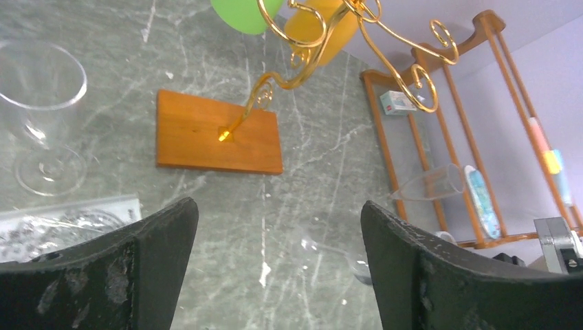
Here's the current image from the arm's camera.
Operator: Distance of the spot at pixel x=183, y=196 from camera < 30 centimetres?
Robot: No.
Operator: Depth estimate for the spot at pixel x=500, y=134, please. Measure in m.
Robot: 0.818
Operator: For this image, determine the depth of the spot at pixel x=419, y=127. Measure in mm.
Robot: 868
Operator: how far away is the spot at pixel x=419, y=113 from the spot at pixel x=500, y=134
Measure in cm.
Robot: 22.2
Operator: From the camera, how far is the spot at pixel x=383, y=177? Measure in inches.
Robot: 28.9
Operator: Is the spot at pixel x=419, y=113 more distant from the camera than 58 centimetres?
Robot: Yes.
